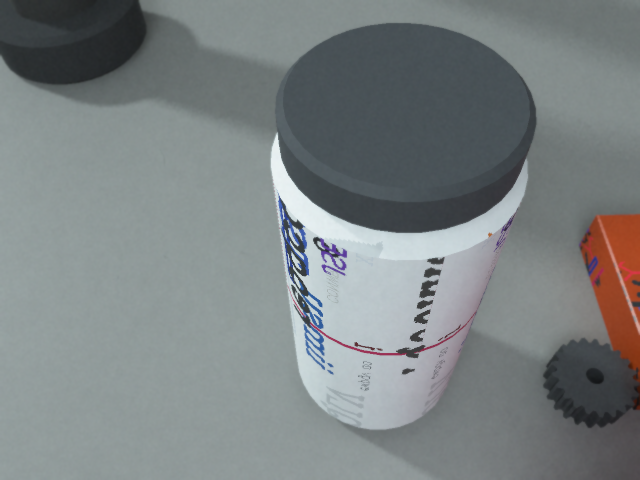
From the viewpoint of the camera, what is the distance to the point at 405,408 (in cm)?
21.9

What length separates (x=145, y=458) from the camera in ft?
0.778

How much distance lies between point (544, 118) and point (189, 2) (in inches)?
10.30

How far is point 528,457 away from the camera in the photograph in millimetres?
234

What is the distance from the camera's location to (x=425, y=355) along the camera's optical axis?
0.598ft

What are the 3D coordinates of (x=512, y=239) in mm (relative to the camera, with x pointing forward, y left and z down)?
(296, -97, 0)

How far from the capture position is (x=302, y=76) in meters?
0.143

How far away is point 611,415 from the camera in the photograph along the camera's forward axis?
22.9 centimetres

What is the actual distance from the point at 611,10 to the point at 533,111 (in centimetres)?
33.7

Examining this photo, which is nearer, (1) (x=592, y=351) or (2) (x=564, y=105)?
(1) (x=592, y=351)

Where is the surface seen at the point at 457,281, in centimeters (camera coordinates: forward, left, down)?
(14.8, -3.5, 1.1)

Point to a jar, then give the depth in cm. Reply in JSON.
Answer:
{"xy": [394, 209], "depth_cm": 12.5}

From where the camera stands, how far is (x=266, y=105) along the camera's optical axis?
0.358 metres

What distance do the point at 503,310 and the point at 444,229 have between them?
6.02 inches

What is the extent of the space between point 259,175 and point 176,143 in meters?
0.057

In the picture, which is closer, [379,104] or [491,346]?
[379,104]

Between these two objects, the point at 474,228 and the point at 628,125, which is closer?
the point at 474,228

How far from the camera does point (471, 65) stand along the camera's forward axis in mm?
144
